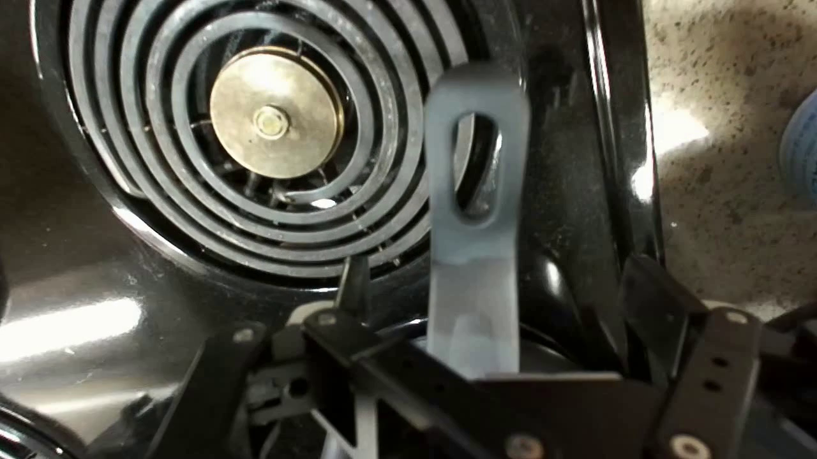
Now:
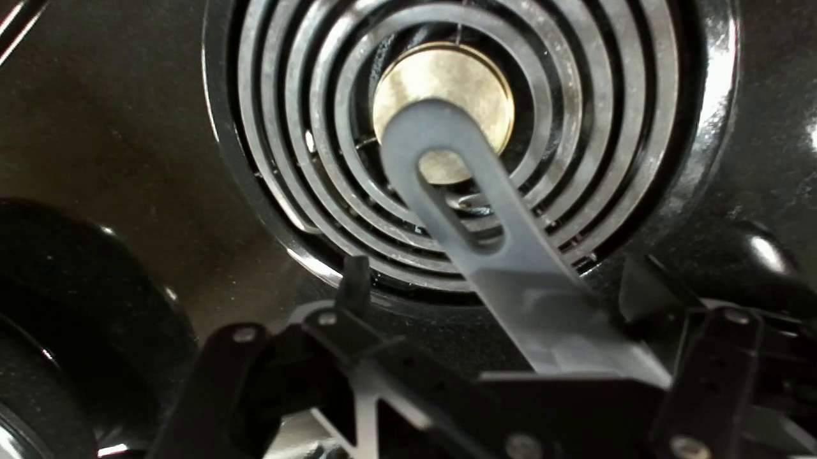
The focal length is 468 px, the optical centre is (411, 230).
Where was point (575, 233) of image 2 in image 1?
[382, 240]
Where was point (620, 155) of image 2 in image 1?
[424, 183]
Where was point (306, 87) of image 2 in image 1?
[144, 57]
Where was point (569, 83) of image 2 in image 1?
[389, 115]
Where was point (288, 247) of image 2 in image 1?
[114, 205]
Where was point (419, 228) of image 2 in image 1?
[245, 212]
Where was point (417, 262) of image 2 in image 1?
[240, 242]
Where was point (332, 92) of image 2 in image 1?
[171, 69]
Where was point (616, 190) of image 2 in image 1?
[419, 211]
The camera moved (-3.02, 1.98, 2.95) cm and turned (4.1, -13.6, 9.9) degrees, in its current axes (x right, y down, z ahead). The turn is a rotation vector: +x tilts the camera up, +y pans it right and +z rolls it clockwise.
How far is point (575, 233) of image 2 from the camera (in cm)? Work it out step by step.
Same point in image 1: (382, 240)
Lens distortion: small
Without the rotation = (382, 240) rotated by (-4.1, 13.6, -9.9) degrees = (499, 269)
Disparity in x = 499 − 575 = -76 px
Pixels from centre = 499 − 411 = 88 px
Depth = (focal length × move right − pixels from centre × move ahead) / disparity = (468 × (-3.02) − 88 × 2.95) / (-76) = (-1413.36 − 259.6) / (-76) = -1672.96 / (-76) = 22.0 cm
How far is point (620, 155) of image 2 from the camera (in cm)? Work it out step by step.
Same point in image 1: (424, 183)
Lens distortion: small
Without the rotation = (424, 183) rotated by (-4.1, 13.6, -9.9) degrees = (531, 204)
Disparity in x = 531 − 620 = -89 px
Pixels from centre = 531 − 411 = 120 px
Depth = (focal length × move right − pixels from centre × move ahead) / disparity = (468 × (-3.02) − 120 × 2.95) / (-89) = (-1413.36 − 354) / (-89) = -1767.36 / (-89) = 19.9 cm
